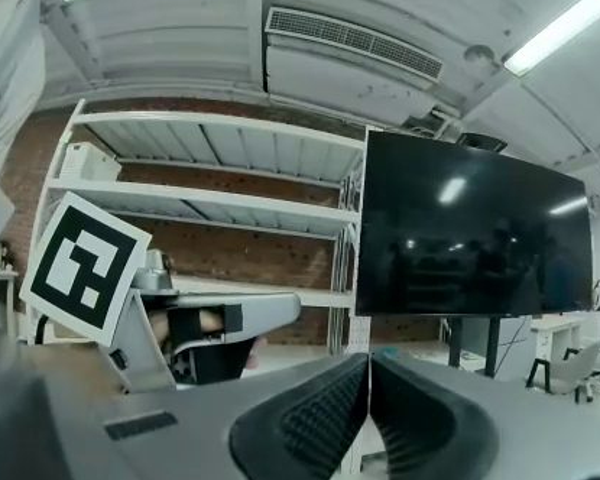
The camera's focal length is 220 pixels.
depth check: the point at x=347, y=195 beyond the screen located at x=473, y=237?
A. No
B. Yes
B. Yes
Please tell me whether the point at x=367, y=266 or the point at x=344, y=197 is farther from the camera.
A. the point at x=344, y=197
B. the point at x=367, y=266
A. the point at x=344, y=197
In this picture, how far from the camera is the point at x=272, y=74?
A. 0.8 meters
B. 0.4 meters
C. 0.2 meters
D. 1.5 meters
D. 1.5 meters
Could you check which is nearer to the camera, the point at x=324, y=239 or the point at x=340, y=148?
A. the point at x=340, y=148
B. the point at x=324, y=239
A. the point at x=340, y=148
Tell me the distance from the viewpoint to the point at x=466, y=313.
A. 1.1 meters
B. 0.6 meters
B. 0.6 meters
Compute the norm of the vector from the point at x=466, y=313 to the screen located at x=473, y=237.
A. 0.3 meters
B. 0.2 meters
A. 0.3 meters
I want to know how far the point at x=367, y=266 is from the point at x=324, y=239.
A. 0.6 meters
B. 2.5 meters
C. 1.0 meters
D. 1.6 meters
C. 1.0 meters
